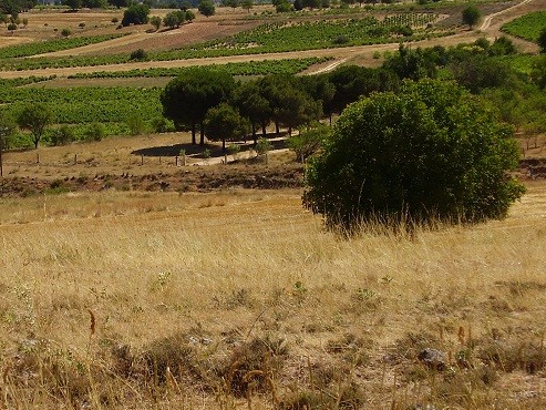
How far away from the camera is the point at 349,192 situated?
1812 cm

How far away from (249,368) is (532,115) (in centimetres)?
4438

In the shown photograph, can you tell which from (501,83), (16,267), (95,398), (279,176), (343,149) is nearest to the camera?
(95,398)

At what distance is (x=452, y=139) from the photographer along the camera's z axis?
17899 millimetres

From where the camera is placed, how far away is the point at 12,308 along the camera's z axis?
739 cm

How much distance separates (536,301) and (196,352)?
11.0 ft

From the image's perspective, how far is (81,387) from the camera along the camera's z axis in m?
5.42

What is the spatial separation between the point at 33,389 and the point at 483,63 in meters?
63.4

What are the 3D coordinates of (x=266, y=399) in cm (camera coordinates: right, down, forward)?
(-4, 120, 530)

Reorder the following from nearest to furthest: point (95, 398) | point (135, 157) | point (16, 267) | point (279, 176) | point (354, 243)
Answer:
point (95, 398), point (16, 267), point (354, 243), point (279, 176), point (135, 157)

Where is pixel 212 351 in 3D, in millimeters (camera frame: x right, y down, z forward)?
(-449, 1078, 6280)

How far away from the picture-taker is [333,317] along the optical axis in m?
7.29

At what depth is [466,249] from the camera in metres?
10.9

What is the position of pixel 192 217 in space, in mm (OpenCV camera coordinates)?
(-2471, 389, 25990)

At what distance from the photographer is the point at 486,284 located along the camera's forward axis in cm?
851

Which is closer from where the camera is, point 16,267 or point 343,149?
point 16,267

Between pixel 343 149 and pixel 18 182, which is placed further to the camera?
pixel 18 182

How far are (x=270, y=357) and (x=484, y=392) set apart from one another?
5.29ft

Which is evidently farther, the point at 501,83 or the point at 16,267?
the point at 501,83

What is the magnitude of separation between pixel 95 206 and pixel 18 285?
22.2 metres

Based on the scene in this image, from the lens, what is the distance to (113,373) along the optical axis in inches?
207

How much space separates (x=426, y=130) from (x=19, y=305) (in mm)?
11759

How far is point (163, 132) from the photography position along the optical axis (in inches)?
2584
